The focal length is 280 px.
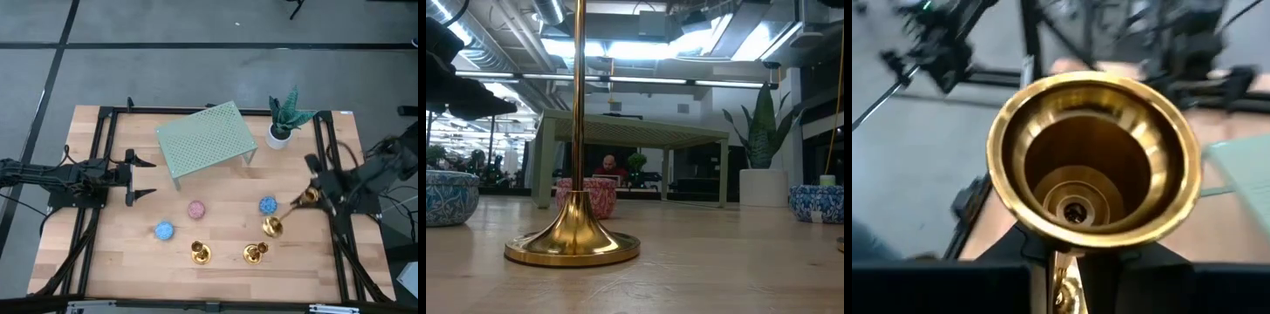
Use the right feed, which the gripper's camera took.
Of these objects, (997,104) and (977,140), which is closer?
(977,140)

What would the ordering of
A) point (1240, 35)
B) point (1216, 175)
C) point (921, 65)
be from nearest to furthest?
point (1216, 175)
point (921, 65)
point (1240, 35)

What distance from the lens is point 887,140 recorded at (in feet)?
6.44

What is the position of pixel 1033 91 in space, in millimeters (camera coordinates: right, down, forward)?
(-8, -19, 81)

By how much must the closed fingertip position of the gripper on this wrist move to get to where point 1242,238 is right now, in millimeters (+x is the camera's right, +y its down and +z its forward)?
(305, 120, 392)

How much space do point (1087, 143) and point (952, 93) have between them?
8.007 ft

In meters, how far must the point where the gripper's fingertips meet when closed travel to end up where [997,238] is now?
0.43

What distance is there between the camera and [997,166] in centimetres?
6.8

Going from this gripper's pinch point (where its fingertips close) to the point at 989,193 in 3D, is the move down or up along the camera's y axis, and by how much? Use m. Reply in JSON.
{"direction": "down", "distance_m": 0.056}

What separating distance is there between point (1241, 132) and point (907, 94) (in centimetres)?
244.6

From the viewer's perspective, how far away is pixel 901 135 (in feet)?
6.51

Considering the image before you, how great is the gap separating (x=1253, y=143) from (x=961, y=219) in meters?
0.51

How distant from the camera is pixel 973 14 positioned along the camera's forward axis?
833 mm

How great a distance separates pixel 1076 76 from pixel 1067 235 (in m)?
0.05

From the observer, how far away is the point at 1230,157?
440mm

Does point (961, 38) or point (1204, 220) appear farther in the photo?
point (961, 38)

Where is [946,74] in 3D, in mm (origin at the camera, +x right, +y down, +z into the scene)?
(-288, -206, 689)

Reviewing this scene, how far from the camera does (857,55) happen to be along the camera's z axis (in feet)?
9.34

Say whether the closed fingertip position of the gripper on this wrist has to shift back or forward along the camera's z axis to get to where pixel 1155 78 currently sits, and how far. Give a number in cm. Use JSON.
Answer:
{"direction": "forward", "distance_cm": 44.2}

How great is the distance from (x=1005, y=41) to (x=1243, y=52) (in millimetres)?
2230

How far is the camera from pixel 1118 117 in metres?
0.09

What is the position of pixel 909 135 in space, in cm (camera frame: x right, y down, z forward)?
(-110.7, -15.6, 197.9)

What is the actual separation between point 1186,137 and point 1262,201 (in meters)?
0.39

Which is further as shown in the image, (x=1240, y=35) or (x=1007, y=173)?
(x=1240, y=35)

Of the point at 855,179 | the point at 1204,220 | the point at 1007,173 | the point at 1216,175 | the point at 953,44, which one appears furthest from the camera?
the point at 855,179

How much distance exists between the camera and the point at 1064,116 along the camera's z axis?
8.9cm

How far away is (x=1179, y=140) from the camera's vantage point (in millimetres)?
77
